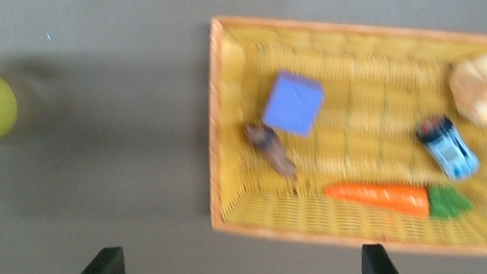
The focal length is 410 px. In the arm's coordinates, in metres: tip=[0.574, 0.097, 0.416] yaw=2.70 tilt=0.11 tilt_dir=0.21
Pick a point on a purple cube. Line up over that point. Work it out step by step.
Purple cube: pixel (295, 100)
Where the gripper would land: (284, 102)
Offset right in the picture ~ 0.014 m
Offset up in the picture ~ 0.002 m
Picture right, in the arm's axes = (cos(yaw), sin(yaw)) = (cos(2.70), sin(2.70)) = (-0.904, 0.427)
Picture up, in the arm's axes = (-sin(yaw), cos(yaw)) = (-0.427, -0.904)
Move = offset right * picture right + offset up * picture up = 0.014 * (-0.904, 0.427) + 0.002 * (-0.427, -0.904) = (-0.014, 0.004) m
New position = tip + move = (0.574, 0.097) + (-0.014, 0.004) = (0.560, 0.101) m
Length of the move = sqrt((-0.014)**2 + 0.004**2) = 0.015 m
Lined up already (within 0.02 m)? 0.015 < 0.02, so yes
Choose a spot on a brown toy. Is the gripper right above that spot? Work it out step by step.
Brown toy: pixel (479, 79)
Where the gripper would land: (284, 102)
Offset right in the picture ~ 0.236 m
Offset up in the picture ~ 0.029 m
Picture right, in the arm's axes = (cos(yaw), sin(yaw)) = (cos(2.70), sin(2.70)) = (-0.904, 0.427)
Picture up, in the arm's axes = (-sin(yaw), cos(yaw)) = (-0.427, -0.904)
Move = offset right * picture right + offset up * picture up = 0.236 * (-0.904, 0.427) + 0.029 * (-0.427, -0.904) = (-0.226, 0.075) m
New position = tip + move = (0.574, 0.097) + (-0.226, 0.075) = (0.348, 0.172) m
Length of the move = sqrt((-0.226)**2 + 0.075**2) = 0.238 m
Lined up (within 0.02 m)? 0.238 >= 0.02, so no
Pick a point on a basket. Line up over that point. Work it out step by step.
Basket: pixel (381, 76)
Where the gripper would land: (284, 102)
Offset right in the picture ~ 0.129 m
Offset up in the picture ~ 0.026 m
Picture right, in the arm's axes = (cos(yaw), sin(yaw)) = (cos(2.70), sin(2.70)) = (-0.904, 0.427)
Picture up, in the arm's axes = (-sin(yaw), cos(yaw)) = (-0.427, -0.904)
Move = offset right * picture right + offset up * picture up = 0.129 * (-0.904, 0.427) + 0.026 * (-0.427, -0.904) = (-0.128, 0.032) m
New position = tip + move = (0.574, 0.097) + (-0.128, 0.032) = (0.446, 0.129) m
Length of the move = sqrt((-0.128)**2 + 0.032**2) = 0.132 m
Lined up already (within 0.02 m)? 0.132 >= 0.02, so no
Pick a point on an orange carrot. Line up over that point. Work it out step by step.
Orange carrot: pixel (409, 199)
Where the gripper would land: (284, 102)
Offset right in the picture ~ 0.170 m
Offset up in the picture ~ -0.141 m
Picture right, in the arm's axes = (cos(yaw), sin(yaw)) = (cos(2.70), sin(2.70)) = (-0.904, 0.427)
Picture up, in the arm's axes = (-sin(yaw), cos(yaw)) = (-0.427, -0.904)
Move = offset right * picture right + offset up * picture up = 0.170 * (-0.904, 0.427) + (-0.141) * (-0.427, -0.904) = (-0.093, 0.200) m
New position = tip + move = (0.574, 0.097) + (-0.093, 0.200) = (0.481, 0.297) m
Length of the move = sqrt((-0.093)**2 + 0.200**2) = 0.221 m
Lined up already (within 0.02 m)? 0.221 >= 0.02, so no
